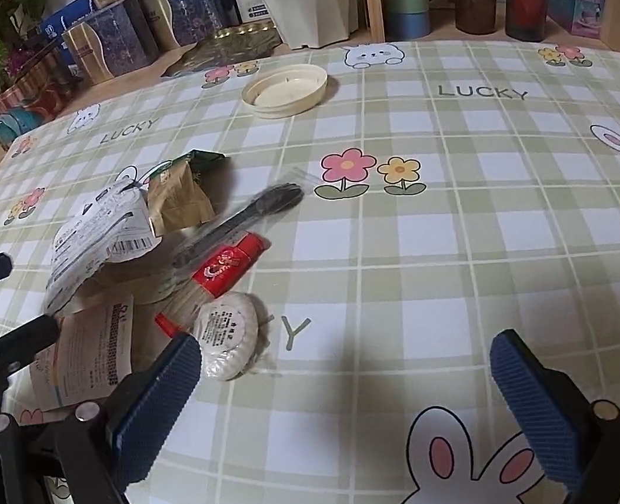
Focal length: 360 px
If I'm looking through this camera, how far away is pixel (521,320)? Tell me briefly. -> From the lens, pixel (521,320) is about 16.8 cm away.
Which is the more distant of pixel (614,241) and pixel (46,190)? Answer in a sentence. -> Out of pixel (614,241) and pixel (46,190), the one further from the camera is pixel (46,190).
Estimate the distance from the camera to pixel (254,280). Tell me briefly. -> In camera coordinates, pixel (254,280) has a depth of 22.2 cm.
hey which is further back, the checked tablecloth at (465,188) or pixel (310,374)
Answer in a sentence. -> Measured from the camera, the farther of the checked tablecloth at (465,188) and pixel (310,374) is the checked tablecloth at (465,188).
